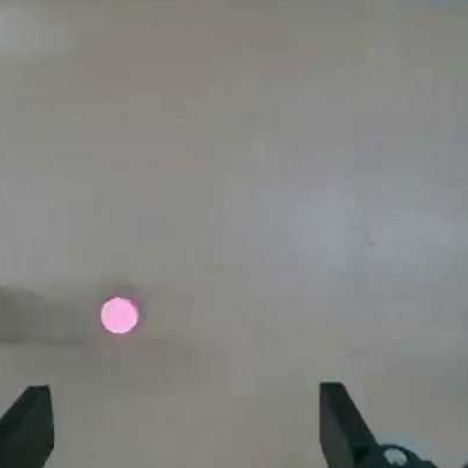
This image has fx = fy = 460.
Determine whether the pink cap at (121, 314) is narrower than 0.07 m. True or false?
True.
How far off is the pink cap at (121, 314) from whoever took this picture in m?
About 0.503 m from the camera.
